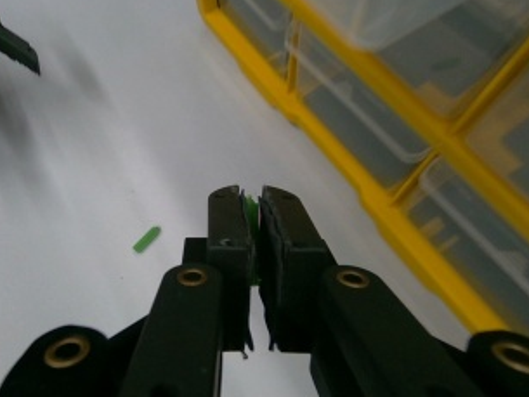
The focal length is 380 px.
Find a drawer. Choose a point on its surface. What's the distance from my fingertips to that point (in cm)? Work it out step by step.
Where the fingertips would meet: pixel (242, 210), depth ≈ 11.2 cm
Drawer: pixel (333, 89), depth ≈ 22.8 cm
Ahead = object depth - fingertip depth = 22.8 - 11.2 = 11.6 cm
Right of the fingertips ≈ 6.5 cm
Down from the fingertips ≈ -6.7 cm
Distance = sqrt(ahead^2 + right^2 + down^2) = sqrt(11.6^2 + 6.5^2 + (-6.7)^2) = 14.9 cm
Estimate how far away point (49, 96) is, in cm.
38.1
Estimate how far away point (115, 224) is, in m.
0.32
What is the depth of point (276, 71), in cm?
32.0
